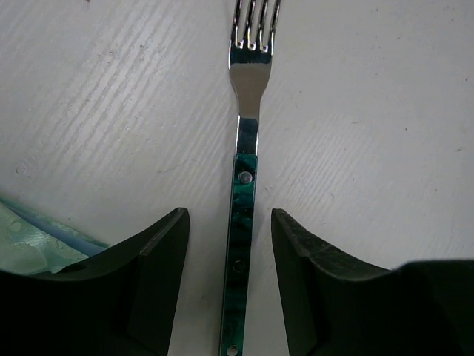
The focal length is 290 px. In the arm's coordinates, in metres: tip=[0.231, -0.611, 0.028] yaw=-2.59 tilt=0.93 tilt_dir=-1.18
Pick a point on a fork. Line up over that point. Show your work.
Fork: at (249, 57)
Where the gripper would land: (227, 213)
Offset right in the picture ≈ 0.010 m
Offset up in the picture ≈ 0.079 m
Picture right, in the arm's axes = (cos(yaw), sin(yaw)) = (cos(-2.59), sin(-2.59)) = (-0.852, -0.524)
Picture up, in the arm's axes = (-sin(yaw), cos(yaw)) = (0.524, -0.852)
Move = offset right × picture right + offset up × picture up = 0.010 × (-0.852, -0.524) + 0.079 × (0.524, -0.852) = (0.033, -0.073) m
Goal = tip + move = (0.231, -0.611) + (0.033, -0.073) = (0.264, -0.684) m
Length of the move = √(0.033² + (-0.073)²) = 0.080 m
Lined up before moving (within 0.02 m)? 0.080 ≥ 0.02, so no
